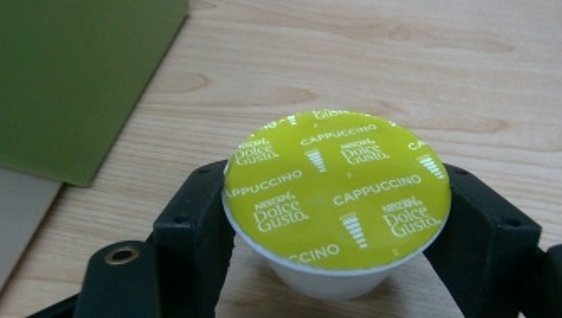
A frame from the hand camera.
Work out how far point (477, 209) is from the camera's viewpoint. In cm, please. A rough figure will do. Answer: It's about 7 cm away.
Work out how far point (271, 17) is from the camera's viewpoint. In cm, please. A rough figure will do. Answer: It's about 21 cm away.
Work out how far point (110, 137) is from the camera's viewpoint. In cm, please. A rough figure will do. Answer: It's about 15 cm away.
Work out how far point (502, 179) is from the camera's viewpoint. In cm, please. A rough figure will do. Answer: It's about 14 cm away.
